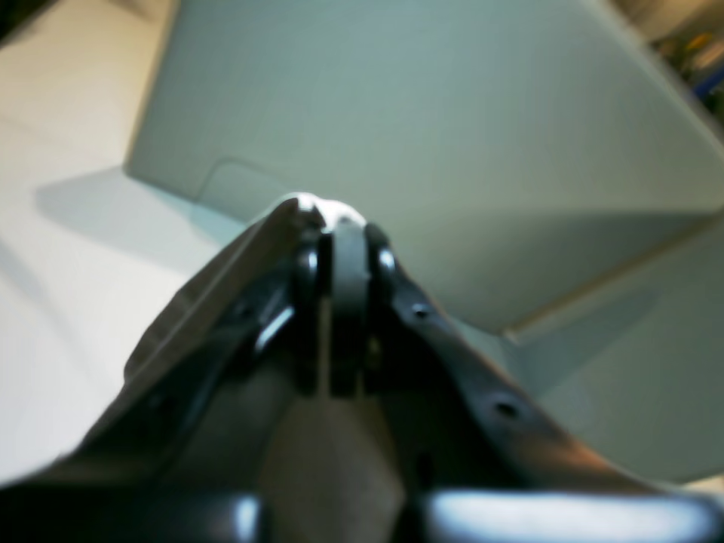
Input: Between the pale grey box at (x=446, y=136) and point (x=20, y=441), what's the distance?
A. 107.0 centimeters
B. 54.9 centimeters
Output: B
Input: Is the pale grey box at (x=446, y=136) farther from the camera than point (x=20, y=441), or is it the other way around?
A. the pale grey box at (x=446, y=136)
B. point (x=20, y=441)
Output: A
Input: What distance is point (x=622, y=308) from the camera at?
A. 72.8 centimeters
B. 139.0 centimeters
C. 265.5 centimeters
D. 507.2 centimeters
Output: A
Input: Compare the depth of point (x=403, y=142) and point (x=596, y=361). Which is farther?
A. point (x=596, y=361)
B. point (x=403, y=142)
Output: A
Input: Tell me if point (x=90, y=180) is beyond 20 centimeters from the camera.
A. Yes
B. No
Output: A
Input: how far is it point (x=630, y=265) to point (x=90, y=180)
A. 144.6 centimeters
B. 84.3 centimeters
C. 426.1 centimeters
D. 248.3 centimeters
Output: B
